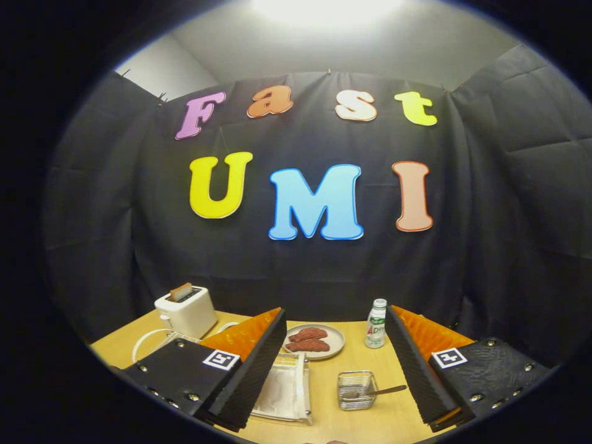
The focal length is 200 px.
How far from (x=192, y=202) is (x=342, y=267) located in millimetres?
714

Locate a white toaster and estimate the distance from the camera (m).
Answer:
(185, 311), 0.510 m

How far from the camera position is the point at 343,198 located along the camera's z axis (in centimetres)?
69.4

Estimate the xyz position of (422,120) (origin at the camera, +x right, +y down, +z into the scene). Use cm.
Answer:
(51.8, -53.0, 65.1)

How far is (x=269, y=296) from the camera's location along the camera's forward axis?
2.524 feet

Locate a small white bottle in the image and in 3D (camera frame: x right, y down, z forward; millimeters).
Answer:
(377, 325), at (208, 326, 451)

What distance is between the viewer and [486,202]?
0.524 metres

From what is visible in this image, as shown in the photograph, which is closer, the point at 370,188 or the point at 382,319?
the point at 382,319

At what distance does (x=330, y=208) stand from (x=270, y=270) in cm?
35.5

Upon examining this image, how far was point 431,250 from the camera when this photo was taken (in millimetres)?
639

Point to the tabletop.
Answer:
(332, 406)

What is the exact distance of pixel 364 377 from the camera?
0.337 metres

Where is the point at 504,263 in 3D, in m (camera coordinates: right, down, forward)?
(0.737, 0.169, 0.414)

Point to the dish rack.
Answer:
(284, 393)

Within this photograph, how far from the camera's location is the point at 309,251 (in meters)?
0.729

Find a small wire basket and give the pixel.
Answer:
[357,386]

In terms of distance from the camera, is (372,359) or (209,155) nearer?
(372,359)

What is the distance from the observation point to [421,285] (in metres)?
0.648

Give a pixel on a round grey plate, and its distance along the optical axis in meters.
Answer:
(336, 340), 0.530 meters

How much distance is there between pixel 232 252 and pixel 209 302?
25.3 centimetres

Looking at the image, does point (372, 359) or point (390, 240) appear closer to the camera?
point (372, 359)

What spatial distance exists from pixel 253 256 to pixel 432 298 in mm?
772

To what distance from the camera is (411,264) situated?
2.143ft
